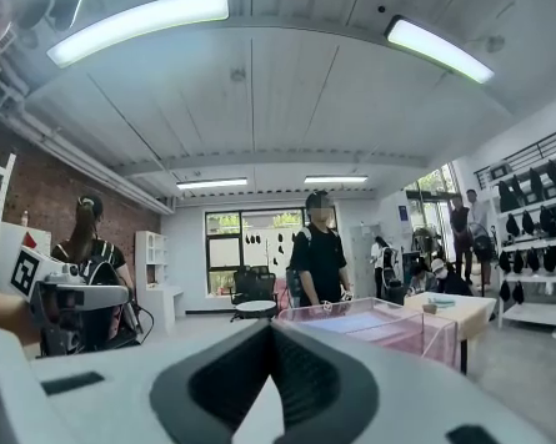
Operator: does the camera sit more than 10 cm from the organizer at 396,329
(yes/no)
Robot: Yes.
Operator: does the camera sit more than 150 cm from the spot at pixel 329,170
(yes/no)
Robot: Yes.
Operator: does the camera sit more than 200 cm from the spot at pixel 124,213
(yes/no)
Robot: Yes.
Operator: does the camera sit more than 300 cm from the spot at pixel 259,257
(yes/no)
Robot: Yes.
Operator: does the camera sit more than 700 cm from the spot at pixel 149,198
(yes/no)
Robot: No.
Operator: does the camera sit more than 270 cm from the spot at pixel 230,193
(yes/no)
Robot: Yes.
